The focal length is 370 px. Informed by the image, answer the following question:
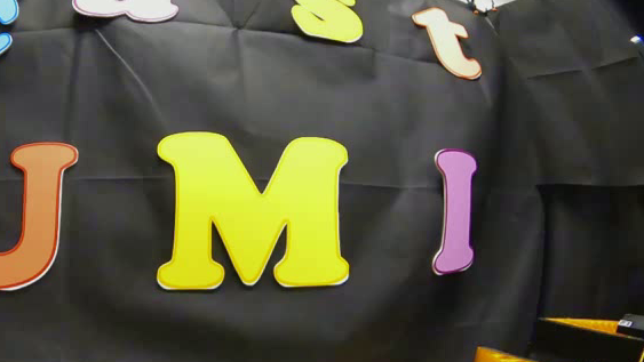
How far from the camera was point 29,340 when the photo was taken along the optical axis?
0.372 meters

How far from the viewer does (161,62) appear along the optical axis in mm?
591

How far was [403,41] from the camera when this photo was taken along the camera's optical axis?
89.0cm

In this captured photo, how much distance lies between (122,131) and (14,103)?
0.713ft

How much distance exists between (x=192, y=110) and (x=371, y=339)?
0.572 meters

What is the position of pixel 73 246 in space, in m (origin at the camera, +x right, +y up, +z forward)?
(-0.366, -0.104, 0.445)

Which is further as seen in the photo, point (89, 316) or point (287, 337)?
point (287, 337)

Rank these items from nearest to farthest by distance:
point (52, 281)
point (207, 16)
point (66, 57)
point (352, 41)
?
1. point (52, 281)
2. point (66, 57)
3. point (207, 16)
4. point (352, 41)

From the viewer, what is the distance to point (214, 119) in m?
0.599

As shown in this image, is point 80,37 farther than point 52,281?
Yes

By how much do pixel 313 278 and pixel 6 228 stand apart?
52.4cm

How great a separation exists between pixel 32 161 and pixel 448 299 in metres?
0.874

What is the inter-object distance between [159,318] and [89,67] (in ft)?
1.690

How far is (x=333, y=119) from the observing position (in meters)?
0.714

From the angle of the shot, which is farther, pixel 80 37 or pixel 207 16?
pixel 207 16

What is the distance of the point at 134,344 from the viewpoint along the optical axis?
454mm

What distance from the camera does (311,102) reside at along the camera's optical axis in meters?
0.702

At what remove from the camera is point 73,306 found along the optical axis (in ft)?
1.389

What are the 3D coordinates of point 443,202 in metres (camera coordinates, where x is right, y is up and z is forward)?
(0.264, -0.039, 0.759)

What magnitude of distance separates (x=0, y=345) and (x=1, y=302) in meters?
0.087

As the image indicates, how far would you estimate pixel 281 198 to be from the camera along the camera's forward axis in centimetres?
61.8

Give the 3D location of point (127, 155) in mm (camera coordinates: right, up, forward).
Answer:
(-300, 54, 520)

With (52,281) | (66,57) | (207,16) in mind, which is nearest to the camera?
(52,281)
